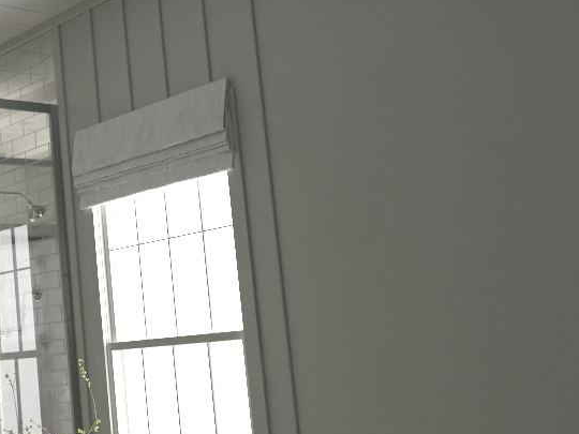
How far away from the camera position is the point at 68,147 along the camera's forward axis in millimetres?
4497

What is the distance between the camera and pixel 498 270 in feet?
9.76

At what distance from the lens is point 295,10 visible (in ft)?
11.6

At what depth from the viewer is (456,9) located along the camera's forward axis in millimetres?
3079

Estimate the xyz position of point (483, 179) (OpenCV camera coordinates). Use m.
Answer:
(0.60, -0.12, 3.01)

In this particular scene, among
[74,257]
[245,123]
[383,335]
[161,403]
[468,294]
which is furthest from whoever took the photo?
[74,257]

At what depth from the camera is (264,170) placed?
362 cm

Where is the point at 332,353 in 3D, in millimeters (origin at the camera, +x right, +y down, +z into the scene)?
(153, 486, 3409)

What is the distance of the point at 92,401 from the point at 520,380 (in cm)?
219

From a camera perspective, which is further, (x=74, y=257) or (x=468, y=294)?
(x=74, y=257)

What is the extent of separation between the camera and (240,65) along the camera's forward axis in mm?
3732

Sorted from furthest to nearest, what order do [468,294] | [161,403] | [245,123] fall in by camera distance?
[161,403], [245,123], [468,294]

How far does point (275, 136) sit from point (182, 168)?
50cm

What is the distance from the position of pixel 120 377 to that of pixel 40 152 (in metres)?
1.16

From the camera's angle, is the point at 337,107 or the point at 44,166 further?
the point at 44,166

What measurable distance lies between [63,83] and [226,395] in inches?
69.7

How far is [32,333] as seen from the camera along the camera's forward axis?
14.2 ft

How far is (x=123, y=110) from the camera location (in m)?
4.22

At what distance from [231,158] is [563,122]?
4.45 ft

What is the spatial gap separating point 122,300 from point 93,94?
3.16 feet

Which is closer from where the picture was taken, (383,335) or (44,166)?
(383,335)

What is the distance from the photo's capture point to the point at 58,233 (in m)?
4.52

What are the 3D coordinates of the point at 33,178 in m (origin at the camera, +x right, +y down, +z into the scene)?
(-1.22, -0.18, 4.46)
